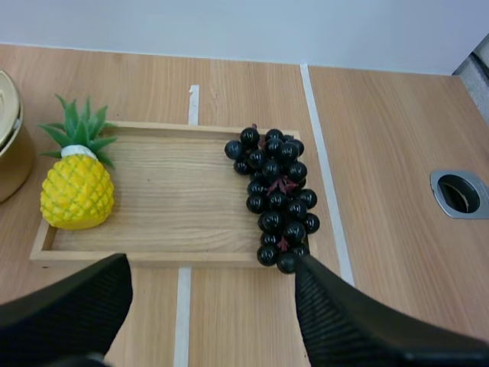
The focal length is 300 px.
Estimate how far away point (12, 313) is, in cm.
6.6
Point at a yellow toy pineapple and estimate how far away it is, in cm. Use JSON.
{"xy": [77, 195], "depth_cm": 24.5}
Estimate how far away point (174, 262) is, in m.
0.277
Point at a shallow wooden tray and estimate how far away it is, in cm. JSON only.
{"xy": [180, 213], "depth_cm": 30.8}
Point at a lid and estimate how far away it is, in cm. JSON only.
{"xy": [9, 97], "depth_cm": 27.1}
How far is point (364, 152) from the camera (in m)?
0.388
